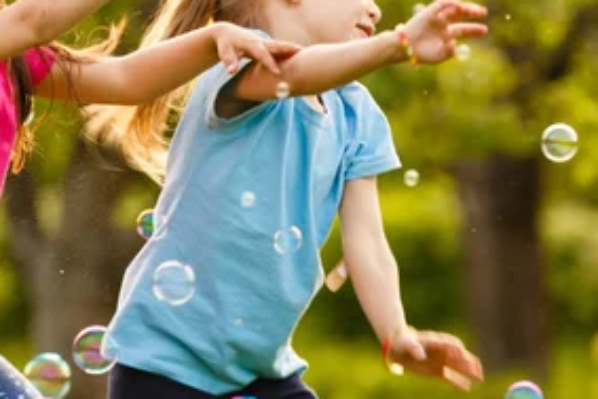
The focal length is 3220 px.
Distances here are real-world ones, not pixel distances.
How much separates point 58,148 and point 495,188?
621 cm

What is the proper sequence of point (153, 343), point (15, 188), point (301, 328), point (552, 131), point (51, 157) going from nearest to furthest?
point (153, 343) → point (552, 131) → point (15, 188) → point (51, 157) → point (301, 328)

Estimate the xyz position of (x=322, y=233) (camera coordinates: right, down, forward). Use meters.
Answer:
(0.04, 0.06, 5.90)

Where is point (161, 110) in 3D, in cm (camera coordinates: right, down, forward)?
(-27, -18, 644)

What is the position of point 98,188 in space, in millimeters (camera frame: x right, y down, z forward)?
(-853, -45, 13691)

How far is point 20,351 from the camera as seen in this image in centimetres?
2894

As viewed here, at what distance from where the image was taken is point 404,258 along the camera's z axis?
3062 centimetres

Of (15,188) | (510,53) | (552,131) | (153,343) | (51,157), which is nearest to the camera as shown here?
(153,343)

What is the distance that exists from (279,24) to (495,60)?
8.17 metres

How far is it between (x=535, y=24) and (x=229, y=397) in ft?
27.7

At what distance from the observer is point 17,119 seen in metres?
5.94

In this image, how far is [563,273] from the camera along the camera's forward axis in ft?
102

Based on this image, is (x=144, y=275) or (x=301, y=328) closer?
(x=144, y=275)

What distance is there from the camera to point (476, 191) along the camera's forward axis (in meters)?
20.6

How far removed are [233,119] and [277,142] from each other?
0.36 feet

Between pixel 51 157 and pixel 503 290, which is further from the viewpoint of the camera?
pixel 503 290

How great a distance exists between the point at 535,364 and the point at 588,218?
36.2 ft

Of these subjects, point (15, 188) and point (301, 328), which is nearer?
point (15, 188)

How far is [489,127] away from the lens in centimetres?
1406

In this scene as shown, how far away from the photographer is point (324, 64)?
529cm

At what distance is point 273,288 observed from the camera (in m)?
5.73

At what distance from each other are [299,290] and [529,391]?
3.87ft

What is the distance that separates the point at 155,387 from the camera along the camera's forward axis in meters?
5.64
